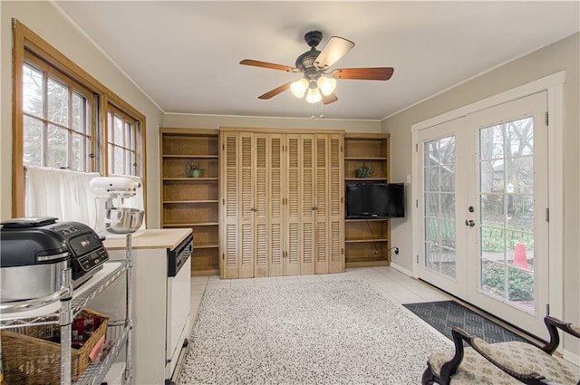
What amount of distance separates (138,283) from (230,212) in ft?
7.73

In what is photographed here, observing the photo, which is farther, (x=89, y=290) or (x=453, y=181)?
(x=453, y=181)

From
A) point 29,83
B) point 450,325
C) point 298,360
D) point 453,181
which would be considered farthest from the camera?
point 453,181

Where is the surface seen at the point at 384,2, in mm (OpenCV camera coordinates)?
(596, -1198, 1749)

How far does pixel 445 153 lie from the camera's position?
11.3ft

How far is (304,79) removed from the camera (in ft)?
6.91

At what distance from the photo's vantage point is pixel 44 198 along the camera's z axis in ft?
5.36

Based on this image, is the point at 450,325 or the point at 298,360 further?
the point at 450,325

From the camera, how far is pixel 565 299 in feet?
7.13

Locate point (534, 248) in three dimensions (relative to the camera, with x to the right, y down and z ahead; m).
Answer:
(2.11, 0.49, 2.40)

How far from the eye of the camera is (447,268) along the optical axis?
3447mm

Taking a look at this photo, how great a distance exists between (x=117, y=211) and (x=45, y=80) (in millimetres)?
1068

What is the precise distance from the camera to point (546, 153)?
2.27 meters

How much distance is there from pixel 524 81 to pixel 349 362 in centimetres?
281

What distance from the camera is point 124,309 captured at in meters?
1.76

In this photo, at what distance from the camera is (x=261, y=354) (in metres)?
2.21

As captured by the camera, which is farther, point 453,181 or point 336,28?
point 453,181

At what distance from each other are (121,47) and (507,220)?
3775mm

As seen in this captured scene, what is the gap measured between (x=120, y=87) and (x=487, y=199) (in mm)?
3854

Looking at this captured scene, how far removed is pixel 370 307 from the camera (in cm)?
305

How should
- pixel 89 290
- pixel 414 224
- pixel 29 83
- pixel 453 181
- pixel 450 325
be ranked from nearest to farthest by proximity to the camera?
pixel 89 290 < pixel 29 83 < pixel 450 325 < pixel 453 181 < pixel 414 224

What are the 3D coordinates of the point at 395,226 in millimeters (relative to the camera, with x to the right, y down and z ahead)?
(1736, 551, 4566)

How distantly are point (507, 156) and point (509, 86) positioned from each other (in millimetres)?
644
